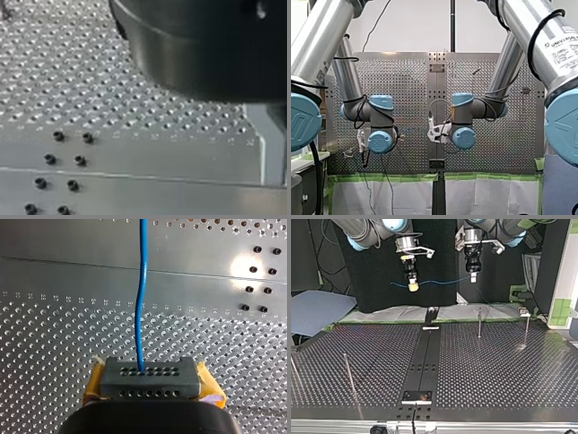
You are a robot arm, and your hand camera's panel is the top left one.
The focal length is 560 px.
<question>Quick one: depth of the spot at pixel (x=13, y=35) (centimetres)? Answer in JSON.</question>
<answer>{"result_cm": 72.5}</answer>
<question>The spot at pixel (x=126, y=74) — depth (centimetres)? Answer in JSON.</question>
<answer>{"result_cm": 65.8}</answer>
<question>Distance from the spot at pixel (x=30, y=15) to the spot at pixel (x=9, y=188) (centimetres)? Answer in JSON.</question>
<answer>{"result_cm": 27.2}</answer>
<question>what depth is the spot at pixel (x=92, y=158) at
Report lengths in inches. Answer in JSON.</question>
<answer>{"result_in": 22.6}</answer>
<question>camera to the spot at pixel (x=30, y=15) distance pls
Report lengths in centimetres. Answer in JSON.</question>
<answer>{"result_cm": 75.2}</answer>
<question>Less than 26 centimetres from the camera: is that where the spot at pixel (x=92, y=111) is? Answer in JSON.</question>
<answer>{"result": false}</answer>
